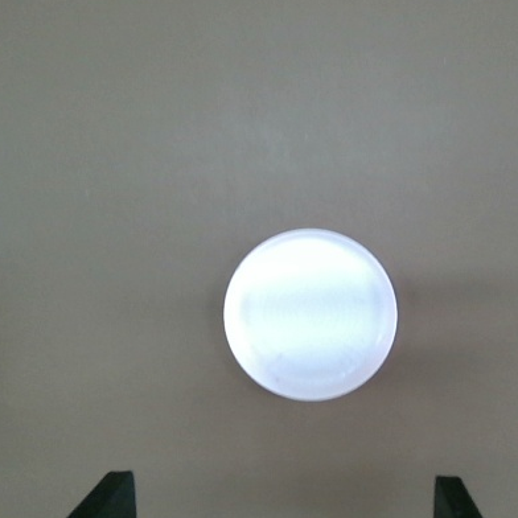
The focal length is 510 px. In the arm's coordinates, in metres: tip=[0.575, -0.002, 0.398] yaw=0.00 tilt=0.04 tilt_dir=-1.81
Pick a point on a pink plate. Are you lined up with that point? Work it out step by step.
Pink plate: at (311, 316)
Going straight down, the gripper lands at: (313, 300)
Offset right in the picture ≈ -0.003 m
Offset up in the picture ≈ -0.018 m
Picture right, in the arm's axes = (cos(yaw), sin(yaw)) = (cos(0.00), sin(0.00)) = (1.000, 0.000)
Picture up, in the arm's axes = (-sin(yaw), cos(yaw)) = (0.000, 1.000)
Move = offset right · picture right + offset up · picture up = -0.003 · (1.000, 0.000) + (-0.018) · (0.000, 1.000) = (-0.003, -0.018) m
New position = tip + move = (0.575, -0.002) + (-0.003, -0.018) = (0.572, -0.020) m
Distance to move = √((-0.003)² + (-0.018)²) = 0.018 m
Lined up (within 0.02 m)? 0.018 < 0.02, so yes
